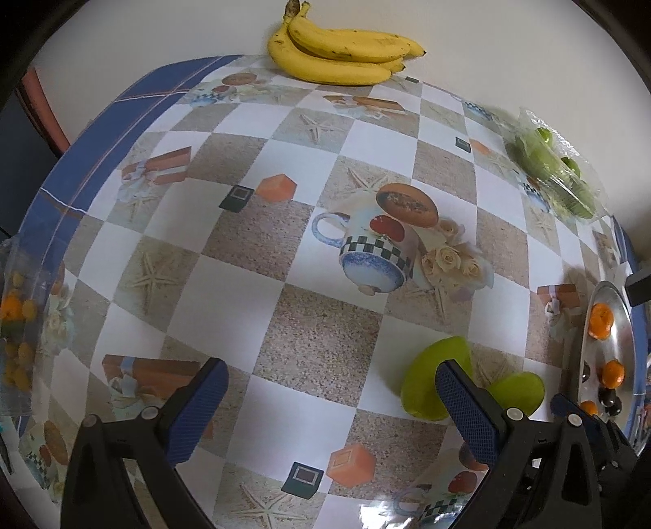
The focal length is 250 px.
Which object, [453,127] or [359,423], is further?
[453,127]

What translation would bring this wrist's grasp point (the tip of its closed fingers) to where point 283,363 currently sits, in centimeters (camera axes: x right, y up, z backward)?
(-2.7, -1.1, -1.2)

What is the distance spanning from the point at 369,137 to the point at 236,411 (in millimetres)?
248

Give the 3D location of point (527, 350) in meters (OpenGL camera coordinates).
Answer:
(0.164, -0.053, -0.156)

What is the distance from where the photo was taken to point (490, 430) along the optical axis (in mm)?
59

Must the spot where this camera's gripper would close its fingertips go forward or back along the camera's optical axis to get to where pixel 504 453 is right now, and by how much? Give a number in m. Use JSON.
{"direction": "back", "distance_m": 0.085}

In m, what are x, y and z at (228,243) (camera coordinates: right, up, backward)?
(-0.071, 0.030, -0.163)

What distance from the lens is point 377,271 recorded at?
0.165 meters

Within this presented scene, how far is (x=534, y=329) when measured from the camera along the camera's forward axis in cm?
16.1

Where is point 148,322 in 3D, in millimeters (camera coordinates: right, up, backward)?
(-127, -25, -140)

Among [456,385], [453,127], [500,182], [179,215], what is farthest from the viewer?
[453,127]

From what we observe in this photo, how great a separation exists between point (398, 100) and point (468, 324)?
274 mm

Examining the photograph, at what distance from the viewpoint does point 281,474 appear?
11.9 centimetres

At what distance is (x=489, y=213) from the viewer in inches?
7.51

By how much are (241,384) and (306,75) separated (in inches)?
13.29

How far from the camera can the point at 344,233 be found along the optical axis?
171 millimetres

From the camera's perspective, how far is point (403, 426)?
0.135m

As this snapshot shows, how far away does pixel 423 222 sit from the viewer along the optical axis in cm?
18.1

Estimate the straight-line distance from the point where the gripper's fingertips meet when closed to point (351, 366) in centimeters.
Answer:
2.4

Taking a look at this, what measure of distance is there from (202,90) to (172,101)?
47 mm

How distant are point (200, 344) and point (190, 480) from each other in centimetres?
9.8

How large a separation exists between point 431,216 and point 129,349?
0.252 meters

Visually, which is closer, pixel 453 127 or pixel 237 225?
pixel 237 225

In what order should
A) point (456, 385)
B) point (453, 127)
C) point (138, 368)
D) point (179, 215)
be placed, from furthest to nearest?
point (453, 127)
point (179, 215)
point (138, 368)
point (456, 385)

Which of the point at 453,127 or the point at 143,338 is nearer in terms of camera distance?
the point at 143,338

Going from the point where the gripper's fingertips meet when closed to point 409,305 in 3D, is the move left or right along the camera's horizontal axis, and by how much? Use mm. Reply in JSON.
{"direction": "right", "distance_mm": 53}

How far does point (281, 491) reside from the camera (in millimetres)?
114
